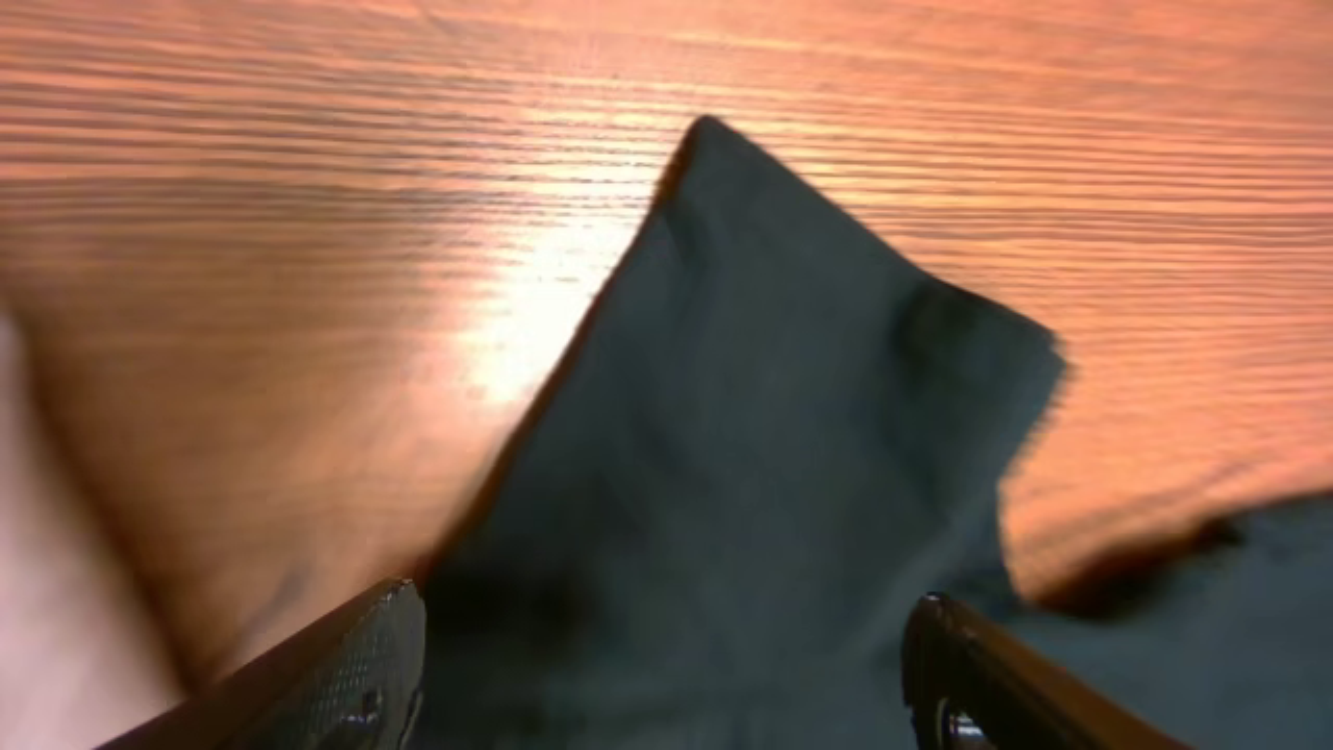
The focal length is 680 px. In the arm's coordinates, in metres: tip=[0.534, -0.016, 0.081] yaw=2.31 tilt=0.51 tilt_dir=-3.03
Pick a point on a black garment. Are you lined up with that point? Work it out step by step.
Black garment: at (765, 448)
Spot straight below the gripper: (558, 488)
Offset right in the image ≈ 0.060 m
Offset up in the image ≈ 0.008 m
Image right, in the arm's axes = (cos(yaw), sin(yaw)) = (cos(2.31), sin(2.31)) = (-0.674, 0.739)
Image up, in the arm's axes = (-sin(yaw), cos(yaw)) = (-0.739, -0.674)
Move = offset right × image right + offset up × image up = 0.060 × (-0.674, 0.739) + 0.008 × (-0.739, -0.674) = (-0.046, 0.039) m
New position = tip + move = (0.534, -0.016) + (-0.046, 0.039) = (0.488, 0.023) m
Length of the move = √((-0.046)² + 0.039²) = 0.060 m
Lined up (within 0.02 m)? 0.060 ≥ 0.02, so no
